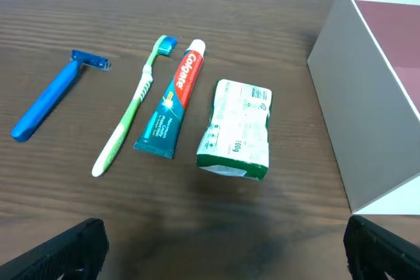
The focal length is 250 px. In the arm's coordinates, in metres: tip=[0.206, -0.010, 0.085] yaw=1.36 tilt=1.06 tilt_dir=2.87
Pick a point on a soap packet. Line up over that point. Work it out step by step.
Soap packet: pixel (235, 128)
Spot straight below the gripper: (204, 266)
Offset right in the image ≈ 0.020 m
Offset up in the image ≈ 0.098 m
Image right, in the arm's axes = (cos(yaw), sin(yaw)) = (cos(1.36), sin(1.36)) = (0.209, 0.978)
Image up, in the arm's axes = (-sin(yaw), cos(yaw)) = (-0.978, 0.209)
Move = offset right × image right + offset up × image up = 0.020 × (0.209, 0.978) + 0.098 × (-0.978, 0.209) = (-0.092, 0.040) m
New position = tip + move = (0.206, -0.010) + (-0.092, 0.040) = (0.114, 0.030) m
Distance to move = √((-0.092)² + 0.040²) = 0.100 m
Lined up already (within 0.02 m)? 0.100 ≥ 0.02, so no
